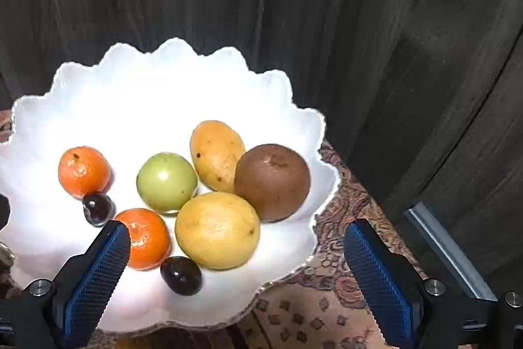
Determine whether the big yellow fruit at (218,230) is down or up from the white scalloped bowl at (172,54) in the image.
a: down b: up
a
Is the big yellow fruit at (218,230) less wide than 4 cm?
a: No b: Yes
a
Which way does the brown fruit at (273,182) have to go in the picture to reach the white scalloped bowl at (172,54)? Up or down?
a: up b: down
a
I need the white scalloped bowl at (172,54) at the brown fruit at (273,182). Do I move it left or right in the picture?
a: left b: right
b
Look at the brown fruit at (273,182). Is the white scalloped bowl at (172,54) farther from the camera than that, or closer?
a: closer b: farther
b
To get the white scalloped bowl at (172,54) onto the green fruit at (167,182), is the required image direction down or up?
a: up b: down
b
